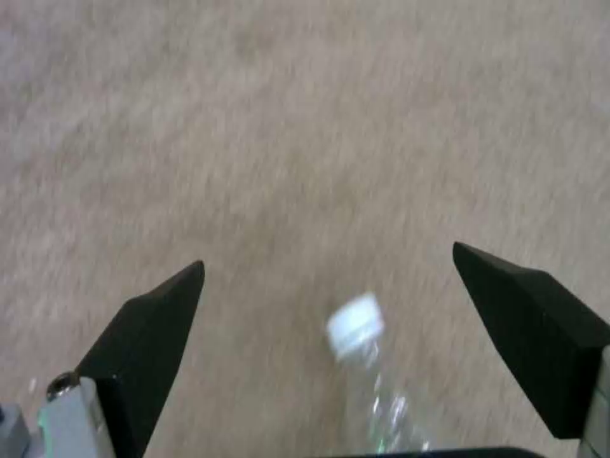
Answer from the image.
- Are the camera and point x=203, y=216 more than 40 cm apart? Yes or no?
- No
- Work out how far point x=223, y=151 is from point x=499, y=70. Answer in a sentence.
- My estimate is 27.4 cm.
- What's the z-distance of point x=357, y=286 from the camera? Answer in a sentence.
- That's 21.7 cm.
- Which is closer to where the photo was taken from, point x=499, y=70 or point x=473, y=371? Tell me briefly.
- point x=473, y=371
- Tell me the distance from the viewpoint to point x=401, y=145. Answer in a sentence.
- It's about 26.0 cm away.
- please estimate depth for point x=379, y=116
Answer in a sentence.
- The camera is 26.6 cm from point x=379, y=116.
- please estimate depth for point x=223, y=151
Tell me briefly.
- Close to 23.5 cm.
